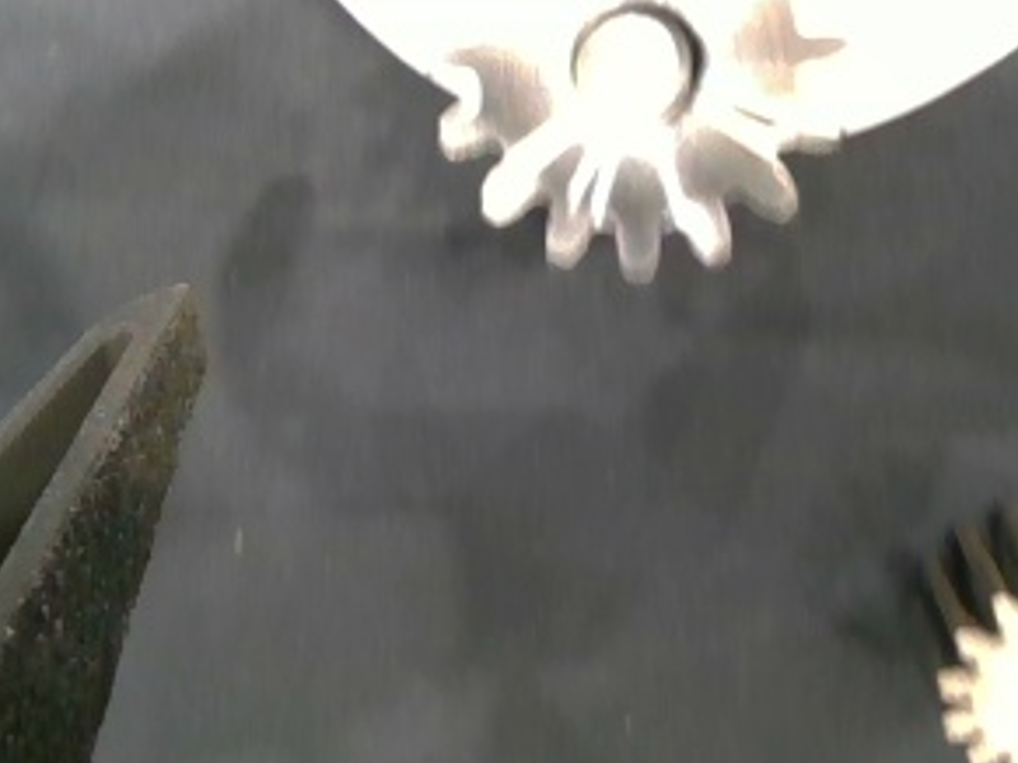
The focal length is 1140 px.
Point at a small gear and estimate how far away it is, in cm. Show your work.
Location: (631, 92)
Endpoints: (515, 24), (797, 194)
Apparent size = sqrt((797 - 515)^2 + (194 - 24)^2) = 329 px
Actual size: about 3.8 cm
Distance = focal length * actual size / apparent size = 1140 * 3.8 / 329 = 13.2 cm
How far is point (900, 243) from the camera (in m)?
0.18
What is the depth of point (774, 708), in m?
0.21
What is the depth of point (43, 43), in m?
0.18
